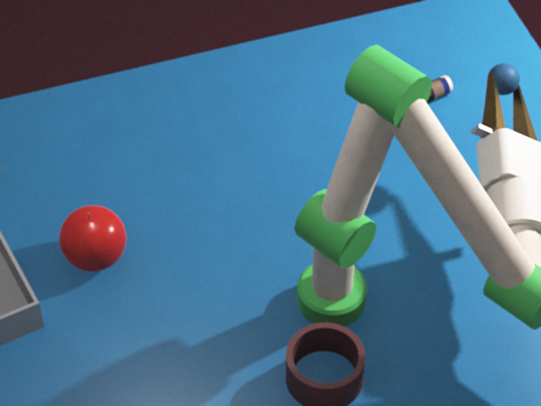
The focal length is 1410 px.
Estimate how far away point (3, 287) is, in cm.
173.1
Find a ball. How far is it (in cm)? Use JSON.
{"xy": [505, 78], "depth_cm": 172.5}
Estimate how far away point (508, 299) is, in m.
1.58
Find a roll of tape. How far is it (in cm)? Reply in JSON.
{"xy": [328, 342], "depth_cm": 166.0}
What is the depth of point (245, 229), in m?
1.79
